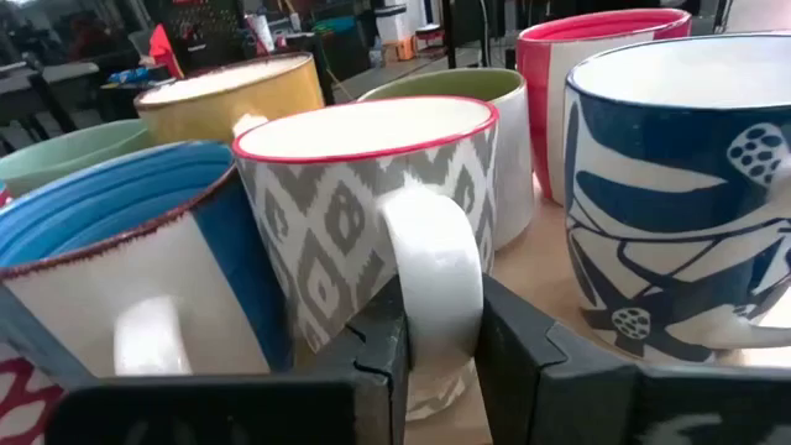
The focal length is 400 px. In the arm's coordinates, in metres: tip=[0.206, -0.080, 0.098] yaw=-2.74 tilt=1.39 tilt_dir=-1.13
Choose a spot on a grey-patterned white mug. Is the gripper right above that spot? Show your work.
Grey-patterned white mug: pixel (368, 172)
Going straight down, the gripper lands at: (442, 292)
Gap right in the picture ≈ -0.011 m
Gap up in the picture ≈ 0.004 m
Picture right, in the arm's axes = (cos(yaw), sin(yaw)) = (cos(-2.74), sin(-2.74)) = (-0.920, -0.391)
Picture up, in the arm's axes = (-sin(yaw), cos(yaw)) = (0.391, -0.920)
Move = gap right × picture right + gap up × picture up = -0.011 × (-0.920, -0.391) + 0.004 × (0.391, -0.920) = (0.012, 0.001) m
New position = tip + move = (0.206, -0.080) + (0.012, 0.001) = (0.218, -0.079) m
Distance to move = √(0.012² + 0.001²) = 0.012 m
Lined up (within 0.02 m)? 0.012 < 0.02, so yes
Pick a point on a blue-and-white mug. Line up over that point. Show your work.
Blue-and-white mug: pixel (690, 198)
Going straight down, the gripper lands at: (442, 292)
Gap right in the picture ≈ 0.070 m
Gap up in the picture ≈ 0.012 m
Picture right, in the arm's axes = (cos(yaw), sin(yaw)) = (cos(-2.74), sin(-2.74)) = (-0.920, -0.391)
Picture up, in the arm's axes = (-sin(yaw), cos(yaw)) = (0.391, -0.920)
Move = gap right × picture right + gap up × picture up = 0.070 × (-0.920, -0.391) + 0.012 × (0.391, -0.920) = (-0.060, -0.038) m
New position = tip + move = (0.206, -0.080) + (-0.060, -0.038) = (0.146, -0.118) m
Distance to move = √((-0.060)² + (-0.038)²) = 0.071 m
Lined up before the move (within 0.02 m)? 0.071 ≥ 0.02, so no
